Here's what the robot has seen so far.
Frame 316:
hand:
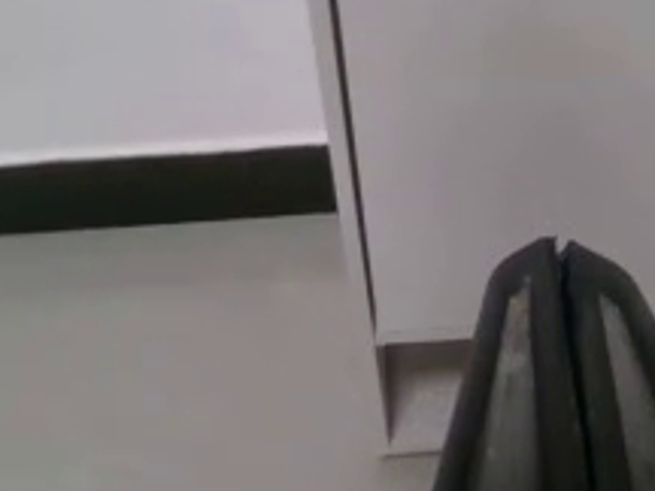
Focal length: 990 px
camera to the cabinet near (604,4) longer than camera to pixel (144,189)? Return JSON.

{"result": false}

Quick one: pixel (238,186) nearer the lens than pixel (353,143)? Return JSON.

{"result": false}

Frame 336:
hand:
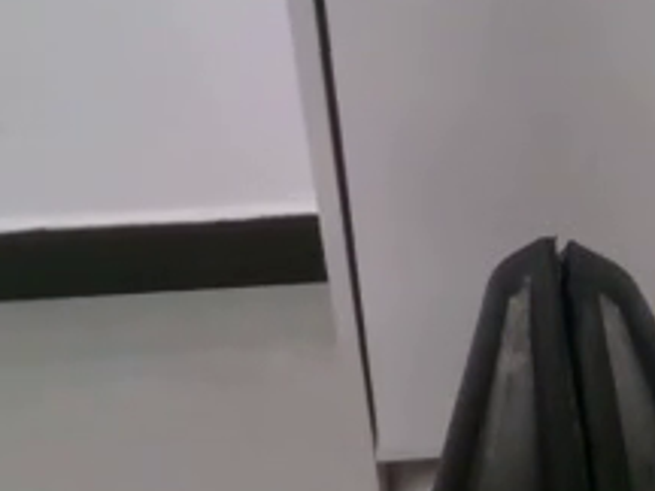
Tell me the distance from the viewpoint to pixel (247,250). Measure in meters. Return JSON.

{"result_m": 0.822}

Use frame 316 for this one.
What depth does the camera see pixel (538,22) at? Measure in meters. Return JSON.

{"result_m": 0.485}

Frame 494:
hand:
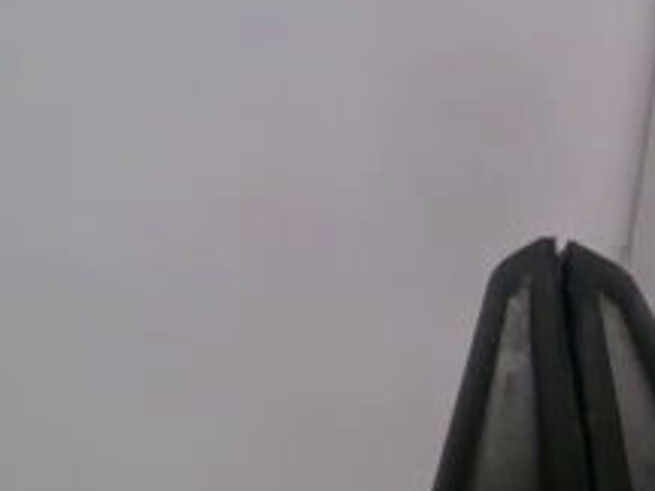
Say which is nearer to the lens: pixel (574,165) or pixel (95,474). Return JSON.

{"result": "pixel (574,165)"}

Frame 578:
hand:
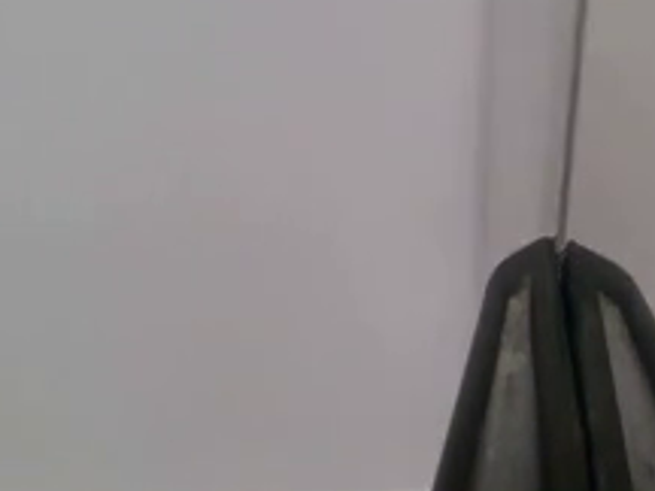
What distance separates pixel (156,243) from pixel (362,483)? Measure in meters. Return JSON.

{"result_m": 0.358}

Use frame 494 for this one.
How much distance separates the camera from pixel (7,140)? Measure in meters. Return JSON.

{"result_m": 0.688}

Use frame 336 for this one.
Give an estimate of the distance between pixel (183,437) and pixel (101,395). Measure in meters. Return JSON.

{"result_m": 0.078}

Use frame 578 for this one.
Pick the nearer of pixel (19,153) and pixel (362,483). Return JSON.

{"result": "pixel (19,153)"}

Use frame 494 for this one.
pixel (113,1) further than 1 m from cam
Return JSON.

{"result": false}

